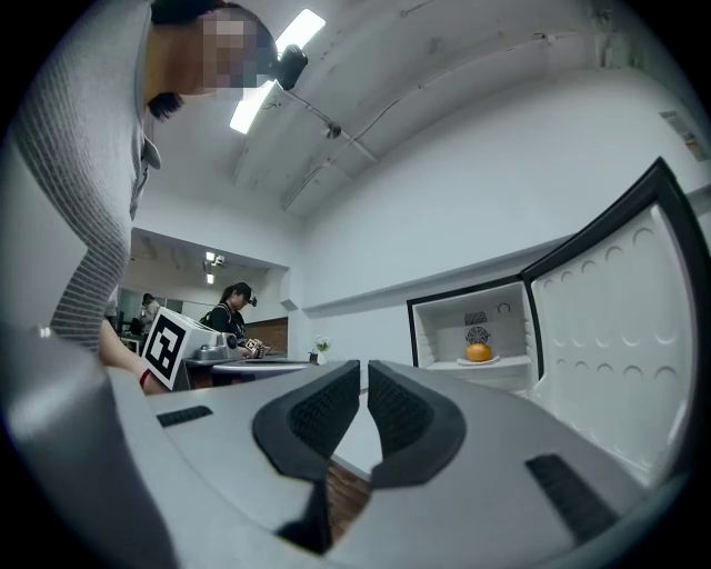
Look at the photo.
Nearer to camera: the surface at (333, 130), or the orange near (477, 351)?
The orange near (477, 351).
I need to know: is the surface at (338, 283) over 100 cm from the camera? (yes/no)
Yes.
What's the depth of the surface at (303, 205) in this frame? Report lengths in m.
2.64 m.
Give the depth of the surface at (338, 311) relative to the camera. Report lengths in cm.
195 cm.
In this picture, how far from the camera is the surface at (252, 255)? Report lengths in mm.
2084 mm.
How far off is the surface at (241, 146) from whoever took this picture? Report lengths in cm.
161 cm.
